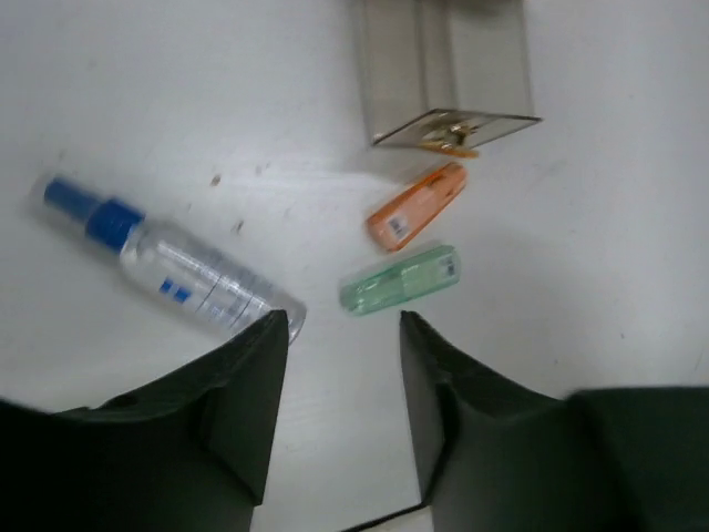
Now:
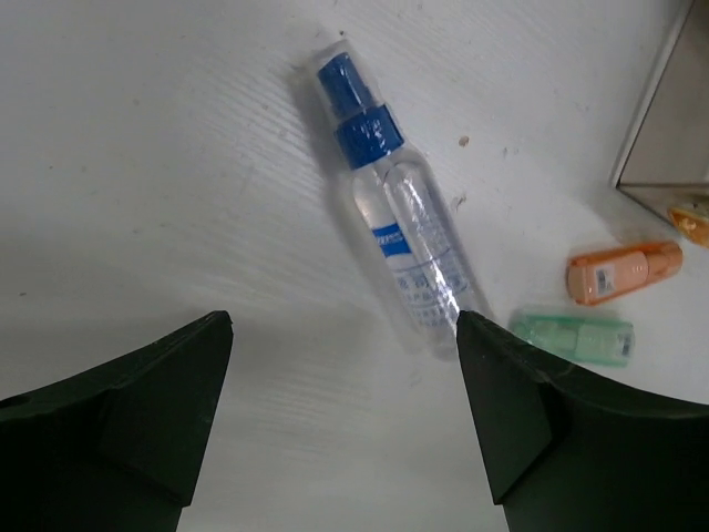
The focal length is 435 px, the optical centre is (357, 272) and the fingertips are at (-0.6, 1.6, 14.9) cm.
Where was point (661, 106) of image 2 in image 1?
[380, 63]
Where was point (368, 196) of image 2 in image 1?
[139, 268]
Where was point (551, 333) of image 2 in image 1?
[376, 289]
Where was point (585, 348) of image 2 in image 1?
[412, 287]
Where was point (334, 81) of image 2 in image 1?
[61, 200]
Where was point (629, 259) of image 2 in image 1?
[415, 198]
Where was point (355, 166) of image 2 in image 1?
[118, 251]
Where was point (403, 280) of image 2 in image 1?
[210, 311]
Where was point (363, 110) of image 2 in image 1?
[94, 211]
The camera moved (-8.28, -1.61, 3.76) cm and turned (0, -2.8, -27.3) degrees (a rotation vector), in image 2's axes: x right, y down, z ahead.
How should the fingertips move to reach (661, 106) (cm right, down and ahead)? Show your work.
In image 1: (380, 63)
Lens distortion: small
Corrected for the turn = (380, 63) rotated by (0, 2.8, 27.3) degrees = (495, 100)
Shift in x = 495 - 661 = -166 px
Pixels from centre = 495 - 357 = 138 px
Depth = (focal length × move right - pixels from centre × move ahead) / shift = (435 × (-8.28) - 138 × 3.76) / (-166) = (-3601.8 - 518.88) / (-166) = -4120.68 / (-166) = 24.8 cm
Right of the camera ≈ 17.6 cm
Down from the camera ≈ -9.6 cm
Offset = (right, down, depth) - fingertips = (17.6, -9.6, 24.8) - (-0.6, 1.6, 14.9) = (18.2, -11.2, 9.9) cm
Would closing now pinch that exact spot? no
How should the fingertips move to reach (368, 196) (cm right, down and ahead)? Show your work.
In image 1: (139, 268)
Lens distortion: small
Corrected for the turn = (139, 268) rotated by (0, 2.8, 27.3) degrees = (190, 176)
Shift in x = 190 - 368 = -178 px
Pixels from centre = 190 - 357 = -167 px
Depth = (focal length × move right - pixels from centre × move ahead) / shift = (435 × (-8.28) - (-167) × 3.76) / (-178) = (-3601.8 - (-627.92)) / (-178) = -2973.88 / (-178) = 16.7 cm
Right of the camera = (x - centre x) × depth / focal length = (368 - 357) × 16.7 / 435 = 0.4 cm
Down from the camera = (y - centre y) × depth / focal length = (196 - 272) × 16.7 / 435 = -2.9 cm
Offset = (right, down, depth) - fingertips = (0.4, -2.9, 16.7) - (-0.6, 1.6, 14.9) = (1.0, -4.5, 1.8) cm
Would closing now pinch that exact spot? no
